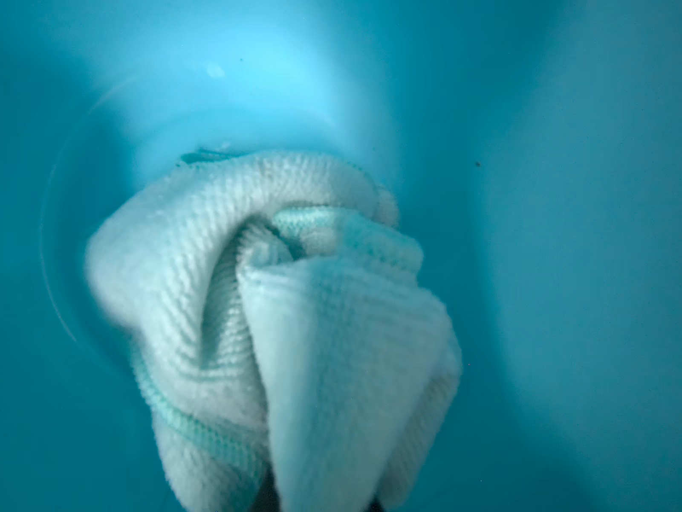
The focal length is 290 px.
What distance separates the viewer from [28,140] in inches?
3.20

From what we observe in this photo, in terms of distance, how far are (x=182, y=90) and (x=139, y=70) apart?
0.043ft

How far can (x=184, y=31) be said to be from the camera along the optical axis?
3.29 inches

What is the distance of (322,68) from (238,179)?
49 millimetres

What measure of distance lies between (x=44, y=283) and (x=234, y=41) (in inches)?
4.03

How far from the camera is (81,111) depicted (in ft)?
0.278

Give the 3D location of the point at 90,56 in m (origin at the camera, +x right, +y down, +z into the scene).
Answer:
(-0.076, -0.056, 0.079)

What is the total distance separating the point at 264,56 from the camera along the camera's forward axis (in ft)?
0.301

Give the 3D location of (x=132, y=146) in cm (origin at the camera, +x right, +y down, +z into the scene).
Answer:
(-7.2, -3.5, 9.2)

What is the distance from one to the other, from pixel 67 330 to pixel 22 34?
0.088 metres

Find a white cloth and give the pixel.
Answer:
[275, 310]

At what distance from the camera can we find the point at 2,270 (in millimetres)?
86

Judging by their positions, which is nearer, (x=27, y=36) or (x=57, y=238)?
(x=27, y=36)

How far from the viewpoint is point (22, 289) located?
9.0 centimetres

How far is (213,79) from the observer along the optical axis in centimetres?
9.1

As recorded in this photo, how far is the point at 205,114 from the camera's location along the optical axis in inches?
3.73
